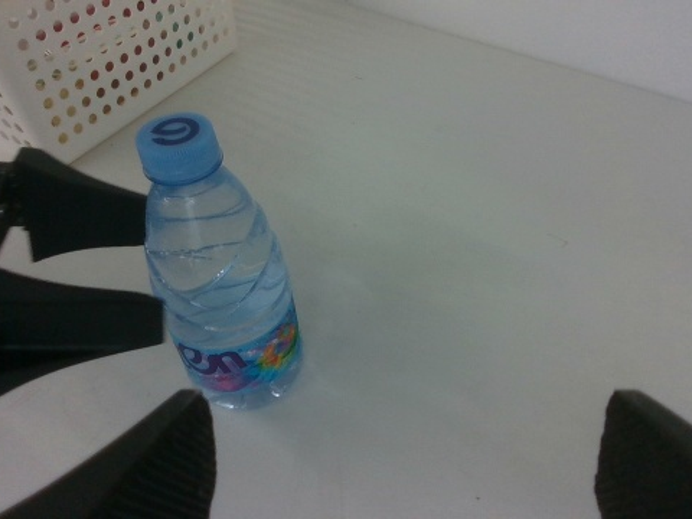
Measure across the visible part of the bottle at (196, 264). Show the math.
True size ≈ 6.0 cm
Opposite edges: (150, 279), (277, 240)
Size in the image = √((277 − 150)² + (279 − 240)²) = 133 px
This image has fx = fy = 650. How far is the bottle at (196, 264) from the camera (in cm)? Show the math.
Depth = focal length × true size / size in the image = 650 × 6.0 / 133 = 29.3 cm
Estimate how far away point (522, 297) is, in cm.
41.0
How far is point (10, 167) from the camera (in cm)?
30.4
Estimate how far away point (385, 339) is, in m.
0.395
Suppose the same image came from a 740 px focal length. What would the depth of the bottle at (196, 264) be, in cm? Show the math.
Depth = focal length × true size / size in the image = 740 × 6.0 / 133 = 33.4 cm
